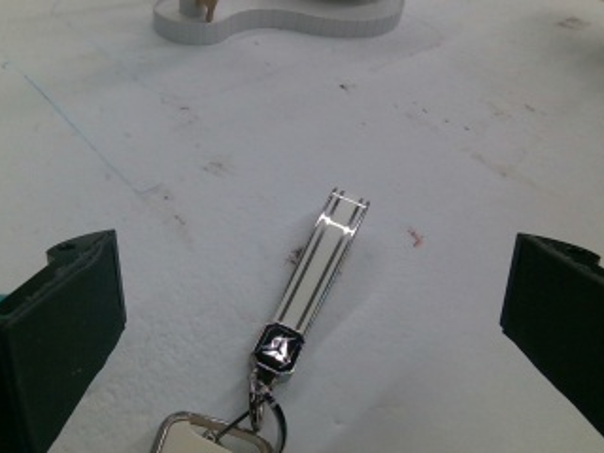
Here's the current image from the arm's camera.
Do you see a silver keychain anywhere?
yes
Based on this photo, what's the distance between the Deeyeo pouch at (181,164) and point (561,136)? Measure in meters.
The camera can't see the Deeyeo pouch from here.
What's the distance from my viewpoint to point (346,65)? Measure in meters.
0.320 meters
